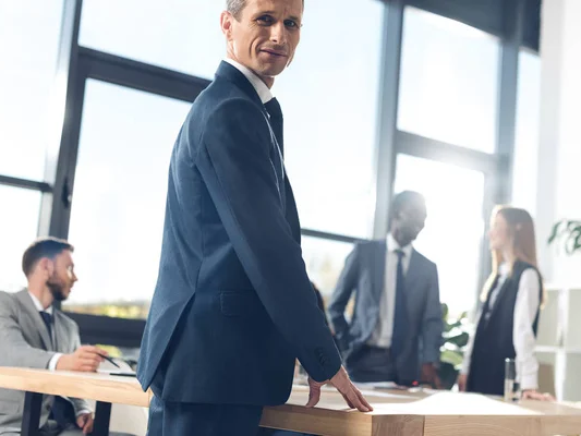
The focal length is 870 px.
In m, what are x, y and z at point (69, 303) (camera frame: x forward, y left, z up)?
(4.32, 1.10, -0.42)

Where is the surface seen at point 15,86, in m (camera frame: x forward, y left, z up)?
(4.28, 1.35, 0.64)

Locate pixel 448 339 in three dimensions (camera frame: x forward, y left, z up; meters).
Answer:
(5.49, -1.00, -0.77)

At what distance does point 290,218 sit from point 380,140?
4200 millimetres

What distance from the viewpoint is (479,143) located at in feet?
20.6

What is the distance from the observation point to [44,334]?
3.18 m

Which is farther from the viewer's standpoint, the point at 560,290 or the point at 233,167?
the point at 560,290

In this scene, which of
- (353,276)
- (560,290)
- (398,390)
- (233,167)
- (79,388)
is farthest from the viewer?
(560,290)

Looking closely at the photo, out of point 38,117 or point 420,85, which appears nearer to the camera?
point 38,117

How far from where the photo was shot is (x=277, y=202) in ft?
4.65

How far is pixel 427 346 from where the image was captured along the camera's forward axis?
12.9 feet

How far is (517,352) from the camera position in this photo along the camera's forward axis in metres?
3.66

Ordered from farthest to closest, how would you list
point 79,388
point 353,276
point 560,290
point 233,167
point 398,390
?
point 560,290 > point 353,276 > point 398,390 > point 79,388 > point 233,167

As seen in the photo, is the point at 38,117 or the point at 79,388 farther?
the point at 38,117

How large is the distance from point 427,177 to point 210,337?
469 cm

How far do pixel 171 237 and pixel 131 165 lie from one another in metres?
3.19

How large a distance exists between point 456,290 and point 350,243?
1033mm

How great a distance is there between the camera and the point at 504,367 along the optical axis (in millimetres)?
3870

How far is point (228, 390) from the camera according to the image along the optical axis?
1.38 metres

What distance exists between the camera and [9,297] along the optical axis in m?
3.12

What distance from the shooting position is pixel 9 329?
9.79ft

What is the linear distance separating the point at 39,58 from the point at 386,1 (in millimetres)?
2437

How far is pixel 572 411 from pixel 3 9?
3303 millimetres
